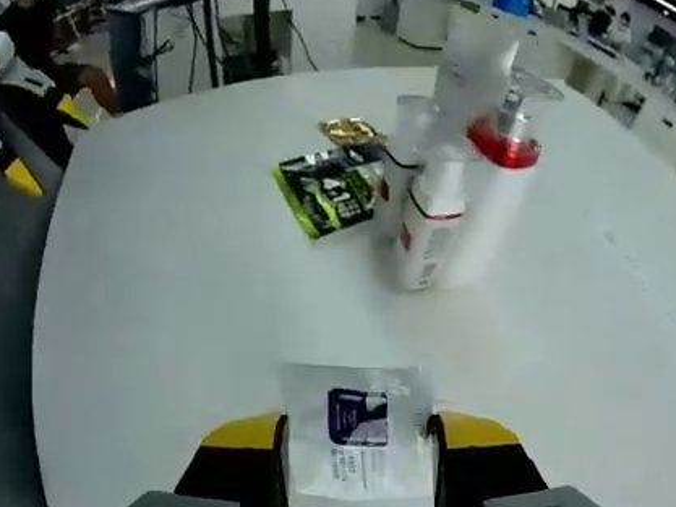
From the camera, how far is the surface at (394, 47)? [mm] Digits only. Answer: 3022
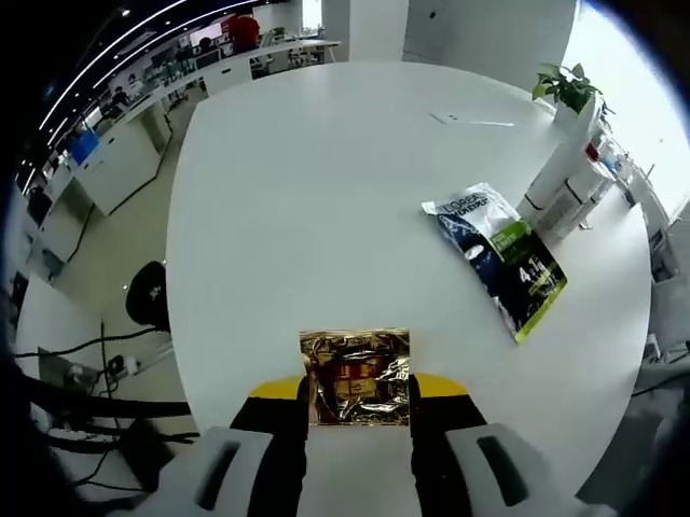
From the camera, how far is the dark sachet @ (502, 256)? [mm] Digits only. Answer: 176
